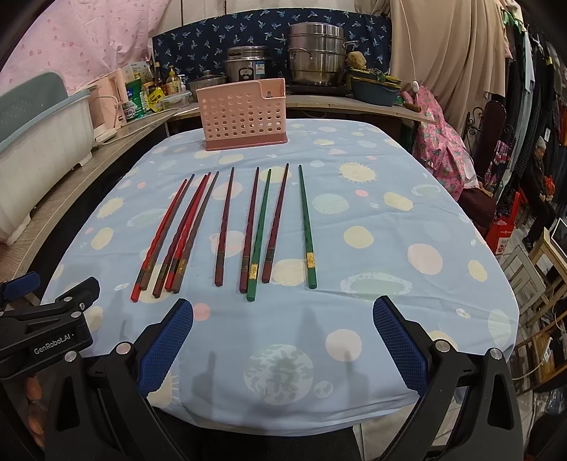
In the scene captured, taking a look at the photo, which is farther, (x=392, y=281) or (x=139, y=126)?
(x=139, y=126)

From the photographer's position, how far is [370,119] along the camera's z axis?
82.1 cm

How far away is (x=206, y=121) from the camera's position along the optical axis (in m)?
0.418

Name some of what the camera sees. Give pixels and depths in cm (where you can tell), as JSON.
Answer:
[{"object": "seated person", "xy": [539, 191]}, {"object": "rice cooker", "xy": [249, 68], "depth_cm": 82.8}]

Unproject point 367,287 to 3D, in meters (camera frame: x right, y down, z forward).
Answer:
(0.080, 0.053, 0.196)

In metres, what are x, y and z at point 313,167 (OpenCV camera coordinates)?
(0.050, -0.109, 0.369)

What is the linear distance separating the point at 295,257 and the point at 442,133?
1.069m

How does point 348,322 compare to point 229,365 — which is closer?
point 229,365

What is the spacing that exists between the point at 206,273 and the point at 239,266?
0.035 metres

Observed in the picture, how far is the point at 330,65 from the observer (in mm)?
763

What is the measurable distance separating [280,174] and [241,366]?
28.8 centimetres

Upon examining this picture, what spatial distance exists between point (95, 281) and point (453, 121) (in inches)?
65.49

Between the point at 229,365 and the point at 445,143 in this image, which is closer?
the point at 229,365

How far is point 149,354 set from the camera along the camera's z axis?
0.062 metres

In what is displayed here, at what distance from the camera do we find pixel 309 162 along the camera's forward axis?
0.384 meters

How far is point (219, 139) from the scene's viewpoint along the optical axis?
44.8 centimetres

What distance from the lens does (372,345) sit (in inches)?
6.02

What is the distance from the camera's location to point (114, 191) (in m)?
0.365
